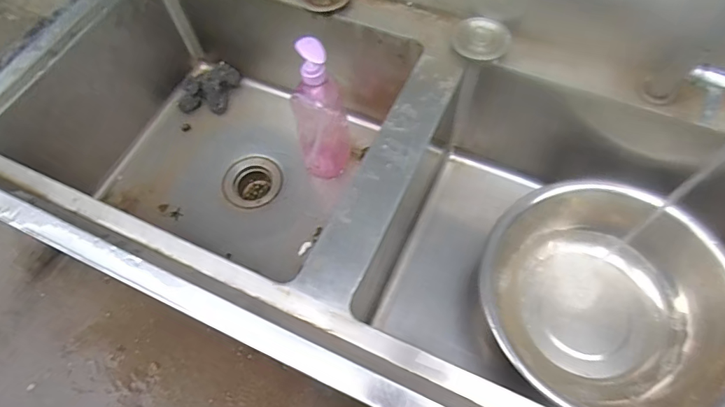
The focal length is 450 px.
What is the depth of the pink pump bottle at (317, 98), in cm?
74.9
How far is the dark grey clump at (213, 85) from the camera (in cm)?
94.6
